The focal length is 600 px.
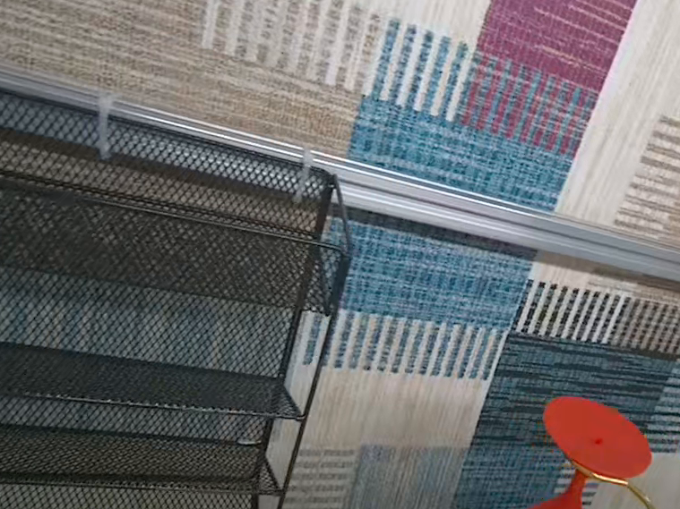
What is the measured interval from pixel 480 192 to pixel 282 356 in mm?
224

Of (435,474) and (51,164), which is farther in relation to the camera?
(435,474)

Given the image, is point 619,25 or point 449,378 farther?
point 449,378

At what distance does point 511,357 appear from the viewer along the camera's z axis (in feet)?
2.11

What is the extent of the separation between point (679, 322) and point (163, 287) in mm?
572

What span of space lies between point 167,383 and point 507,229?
30.3 cm

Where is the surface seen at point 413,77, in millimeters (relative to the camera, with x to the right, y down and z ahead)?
(63, -137, 505)

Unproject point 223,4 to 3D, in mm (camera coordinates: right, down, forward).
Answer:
(-76, -168, 473)

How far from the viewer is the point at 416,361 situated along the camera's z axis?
62.7 cm

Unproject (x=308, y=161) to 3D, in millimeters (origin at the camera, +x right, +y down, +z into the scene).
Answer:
(-19, -65, 474)

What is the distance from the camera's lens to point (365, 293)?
1.933 ft

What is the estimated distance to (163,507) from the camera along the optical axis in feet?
1.91

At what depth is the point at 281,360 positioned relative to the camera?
0.55 meters

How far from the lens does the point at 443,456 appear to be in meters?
0.68

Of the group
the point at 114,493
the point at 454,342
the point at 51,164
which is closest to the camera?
the point at 51,164

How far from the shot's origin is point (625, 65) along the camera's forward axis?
517mm

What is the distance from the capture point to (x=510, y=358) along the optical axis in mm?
645

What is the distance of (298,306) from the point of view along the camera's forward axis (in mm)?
490

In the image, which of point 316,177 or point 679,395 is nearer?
point 316,177

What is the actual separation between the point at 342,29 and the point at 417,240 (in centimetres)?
18.7

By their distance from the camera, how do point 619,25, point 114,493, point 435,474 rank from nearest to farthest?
point 619,25 < point 114,493 < point 435,474

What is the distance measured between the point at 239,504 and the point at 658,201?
0.50 m

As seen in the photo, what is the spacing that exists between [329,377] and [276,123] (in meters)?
0.24
